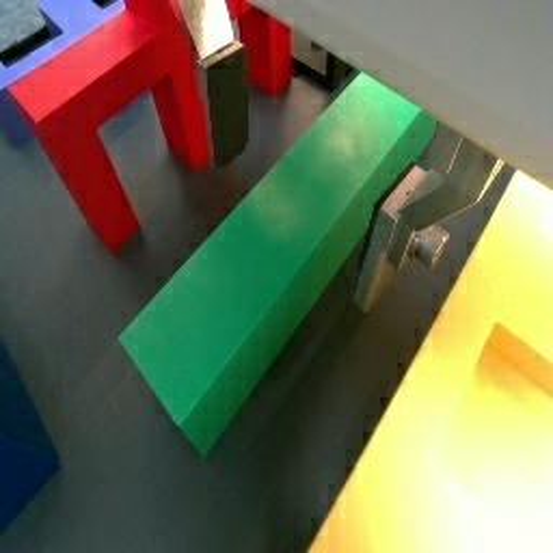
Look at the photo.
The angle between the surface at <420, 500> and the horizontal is 0°.
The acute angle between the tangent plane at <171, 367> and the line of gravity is 90°.
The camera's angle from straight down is 34°.
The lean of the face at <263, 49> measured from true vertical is 0°.
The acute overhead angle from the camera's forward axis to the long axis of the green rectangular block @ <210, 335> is 47°.
